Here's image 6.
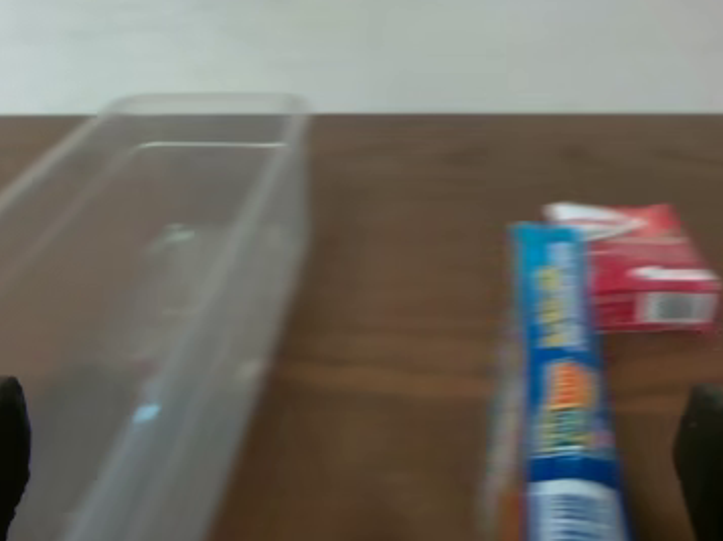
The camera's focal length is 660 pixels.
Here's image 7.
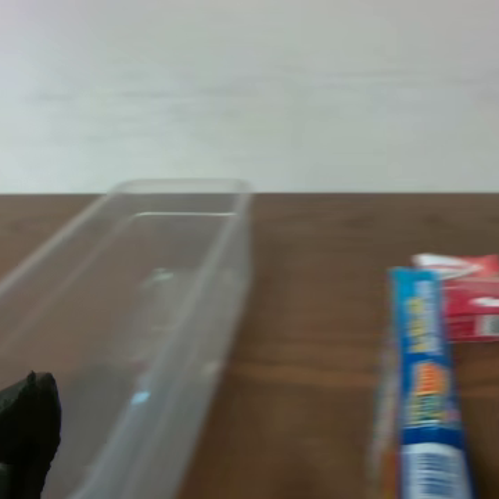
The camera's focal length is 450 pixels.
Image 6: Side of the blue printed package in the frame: right.
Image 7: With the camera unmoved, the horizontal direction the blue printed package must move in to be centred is left.
